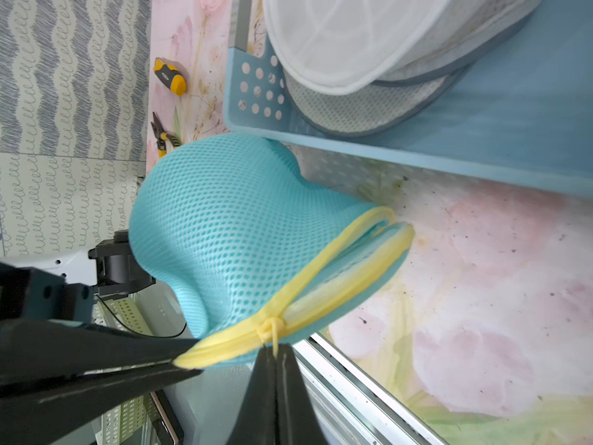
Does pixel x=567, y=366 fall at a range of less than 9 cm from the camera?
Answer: no
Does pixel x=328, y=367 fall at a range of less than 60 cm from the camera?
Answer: yes
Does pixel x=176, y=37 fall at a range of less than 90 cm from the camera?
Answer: yes
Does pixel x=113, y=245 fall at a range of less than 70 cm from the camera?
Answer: yes
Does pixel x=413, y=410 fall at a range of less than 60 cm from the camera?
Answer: yes
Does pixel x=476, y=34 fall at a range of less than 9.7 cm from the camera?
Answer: no
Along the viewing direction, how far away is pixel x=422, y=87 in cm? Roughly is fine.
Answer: Its depth is about 18 cm.
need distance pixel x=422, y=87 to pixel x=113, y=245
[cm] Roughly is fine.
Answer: Roughly 42 cm.
